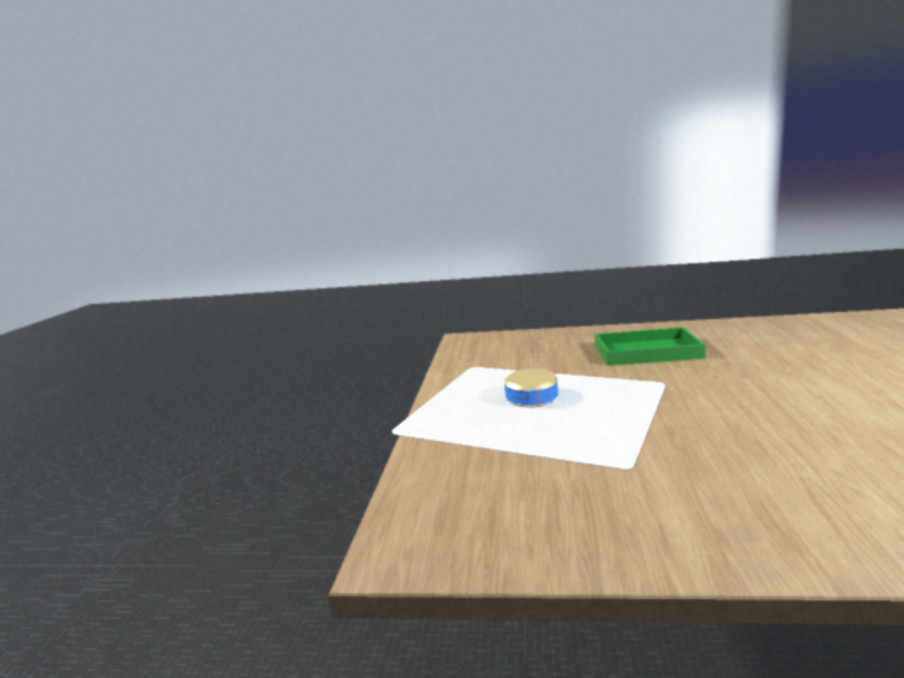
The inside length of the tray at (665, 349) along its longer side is 6.4 inches.
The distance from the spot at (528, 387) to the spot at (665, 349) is 11.9 inches.
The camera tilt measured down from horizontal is 17 degrees.
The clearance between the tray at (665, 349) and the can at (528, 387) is 5.8 inches.
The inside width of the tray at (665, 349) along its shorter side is 4.1 inches.
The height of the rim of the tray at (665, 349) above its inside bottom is 0.9 inches.
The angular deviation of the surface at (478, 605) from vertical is 0 degrees.
